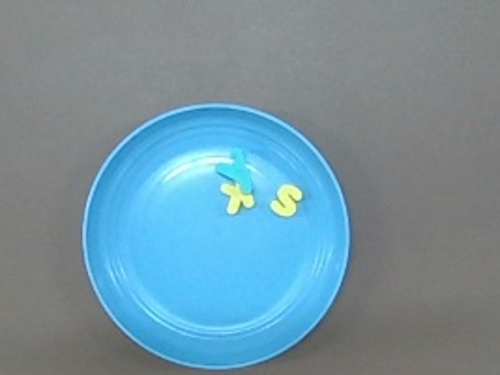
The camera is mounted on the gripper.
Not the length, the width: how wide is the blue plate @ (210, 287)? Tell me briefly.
About 197mm across.
